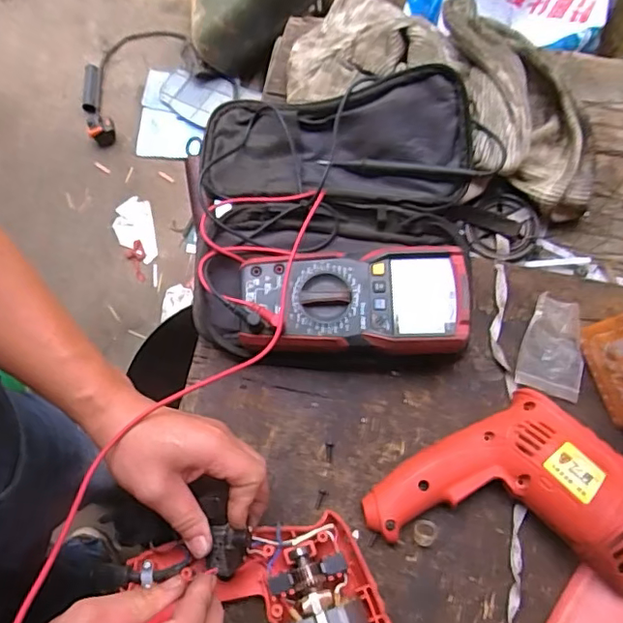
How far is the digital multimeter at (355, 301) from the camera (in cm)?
44.8
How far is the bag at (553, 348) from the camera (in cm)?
47.0
